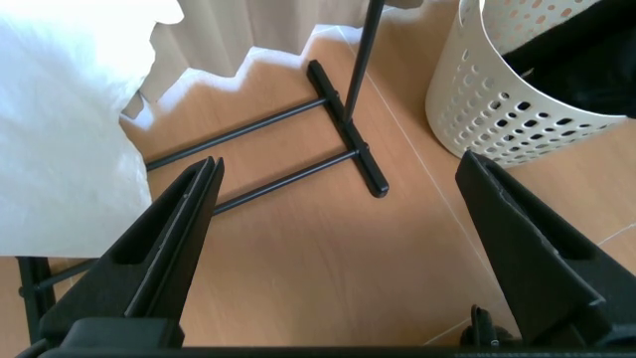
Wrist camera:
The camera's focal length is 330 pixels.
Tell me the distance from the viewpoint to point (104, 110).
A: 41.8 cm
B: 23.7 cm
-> A
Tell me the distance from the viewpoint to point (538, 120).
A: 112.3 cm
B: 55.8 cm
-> B
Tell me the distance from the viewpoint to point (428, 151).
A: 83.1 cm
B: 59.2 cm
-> A
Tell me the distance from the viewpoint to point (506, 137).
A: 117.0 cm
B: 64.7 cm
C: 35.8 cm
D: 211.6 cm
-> B
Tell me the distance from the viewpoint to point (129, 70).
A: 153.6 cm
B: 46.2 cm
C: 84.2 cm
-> B
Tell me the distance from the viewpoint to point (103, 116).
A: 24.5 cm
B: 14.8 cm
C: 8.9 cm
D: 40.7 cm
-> D
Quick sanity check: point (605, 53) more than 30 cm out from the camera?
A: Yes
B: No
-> A
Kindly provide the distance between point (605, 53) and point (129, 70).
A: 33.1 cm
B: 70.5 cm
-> B
